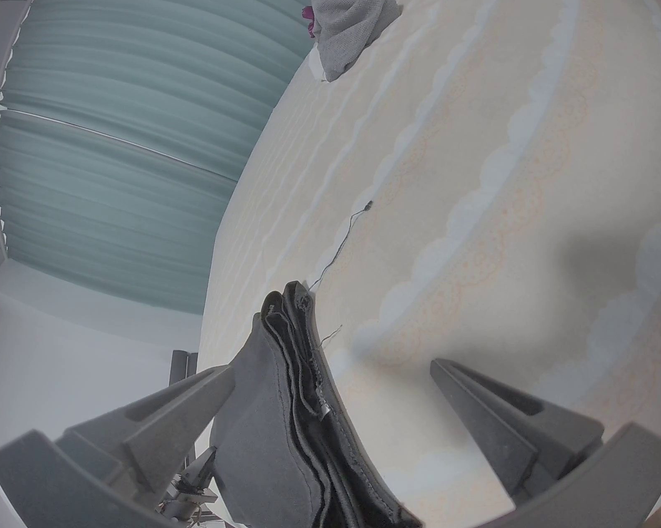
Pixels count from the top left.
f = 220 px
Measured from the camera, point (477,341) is 72 millimetres away.
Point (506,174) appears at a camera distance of 75 millimetres.
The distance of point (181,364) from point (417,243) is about 2409 millimetres.
